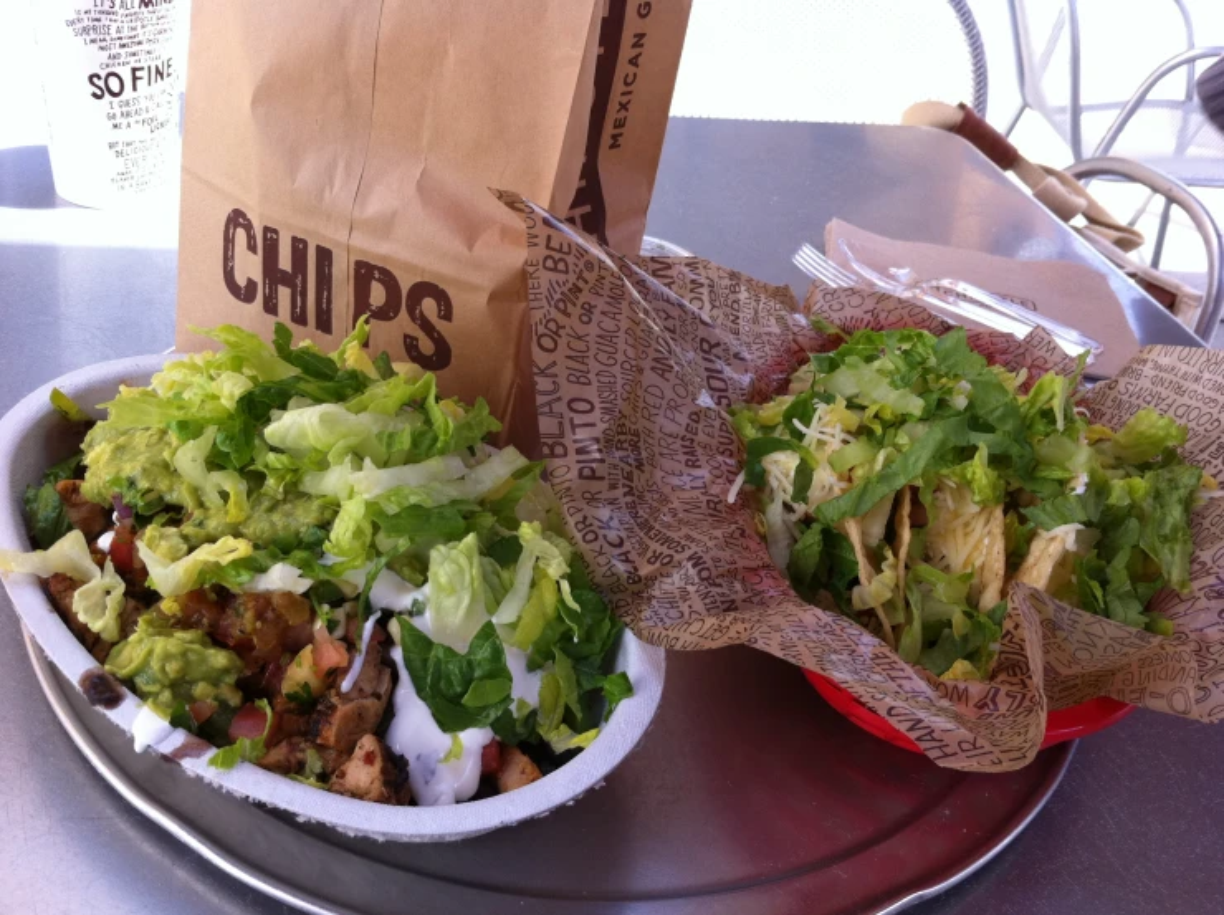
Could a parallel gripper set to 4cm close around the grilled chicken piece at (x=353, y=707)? Yes
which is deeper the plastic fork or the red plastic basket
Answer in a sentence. Comparing how far the plastic fork and the red plastic basket are from the camera, the farther is the plastic fork.
